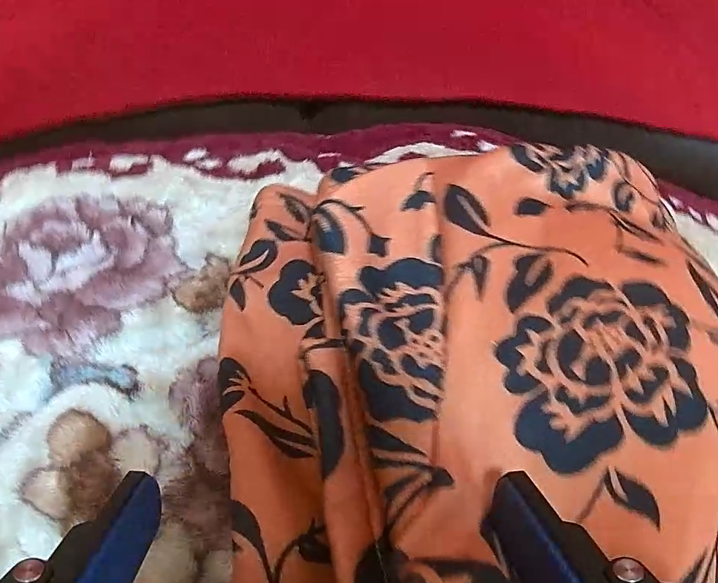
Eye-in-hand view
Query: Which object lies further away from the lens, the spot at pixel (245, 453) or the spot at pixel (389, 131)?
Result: That's the spot at pixel (389, 131).
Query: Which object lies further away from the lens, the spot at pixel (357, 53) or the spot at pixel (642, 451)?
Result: That's the spot at pixel (357, 53).
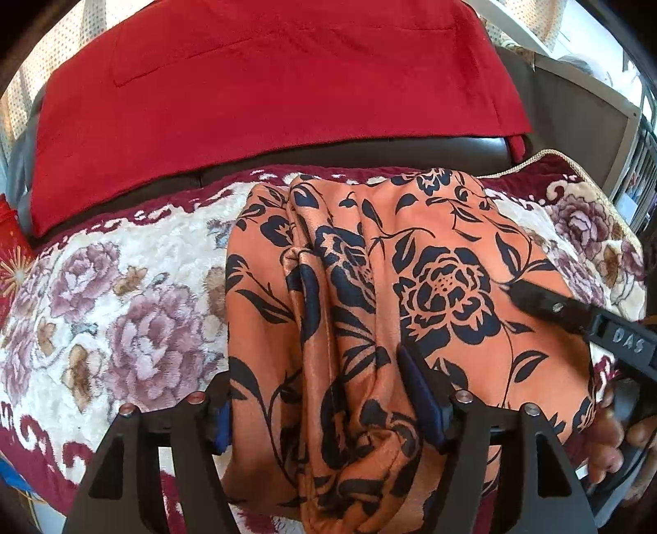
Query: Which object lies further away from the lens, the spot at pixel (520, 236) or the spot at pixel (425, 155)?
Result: That's the spot at pixel (425, 155).
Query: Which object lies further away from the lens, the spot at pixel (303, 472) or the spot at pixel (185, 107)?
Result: That's the spot at pixel (185, 107).
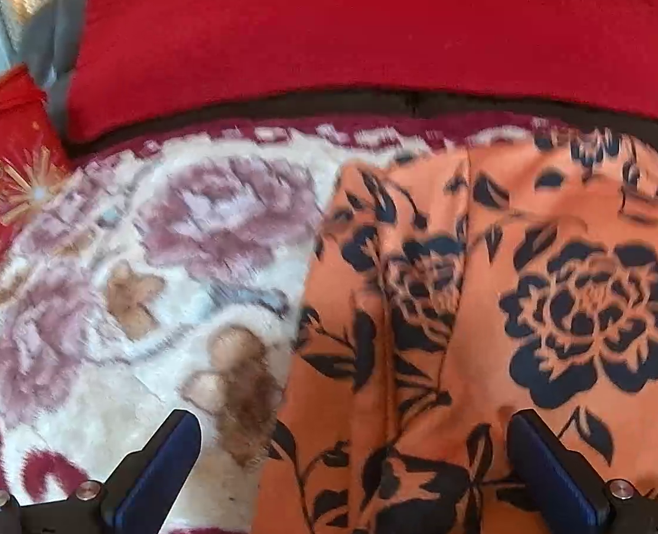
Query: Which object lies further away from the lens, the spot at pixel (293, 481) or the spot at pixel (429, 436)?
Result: That's the spot at pixel (293, 481).
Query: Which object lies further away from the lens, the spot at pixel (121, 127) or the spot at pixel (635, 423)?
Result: That's the spot at pixel (121, 127).
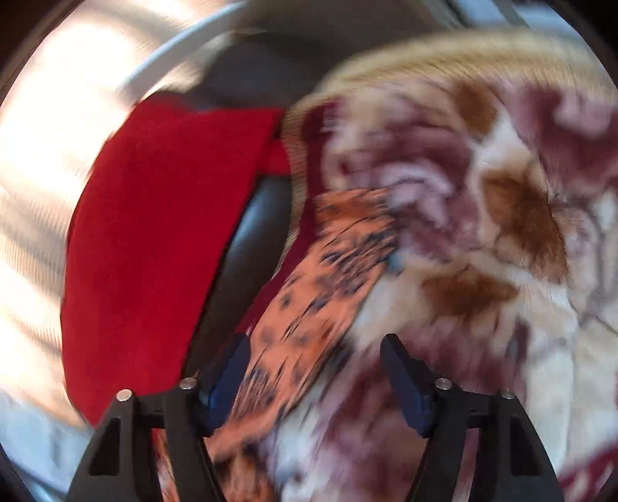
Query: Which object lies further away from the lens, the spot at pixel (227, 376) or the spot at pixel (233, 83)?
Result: That's the spot at pixel (233, 83).
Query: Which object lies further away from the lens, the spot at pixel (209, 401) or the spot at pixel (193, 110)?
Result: That's the spot at pixel (193, 110).
